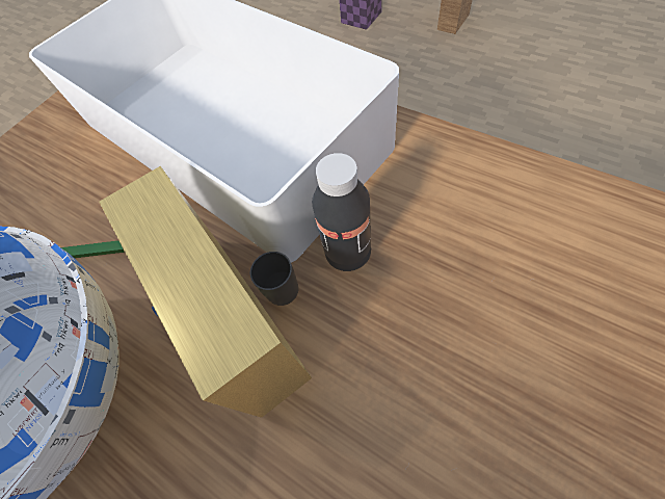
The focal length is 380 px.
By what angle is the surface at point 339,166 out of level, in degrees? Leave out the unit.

0

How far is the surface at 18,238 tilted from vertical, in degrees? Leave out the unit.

4

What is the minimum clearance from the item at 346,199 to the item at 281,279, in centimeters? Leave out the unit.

3.5

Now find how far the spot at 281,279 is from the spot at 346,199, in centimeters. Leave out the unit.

12.3

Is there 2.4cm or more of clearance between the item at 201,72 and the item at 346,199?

no

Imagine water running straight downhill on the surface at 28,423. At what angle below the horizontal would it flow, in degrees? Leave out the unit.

0

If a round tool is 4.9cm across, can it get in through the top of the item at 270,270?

no

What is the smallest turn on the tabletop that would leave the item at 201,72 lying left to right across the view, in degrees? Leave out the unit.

38

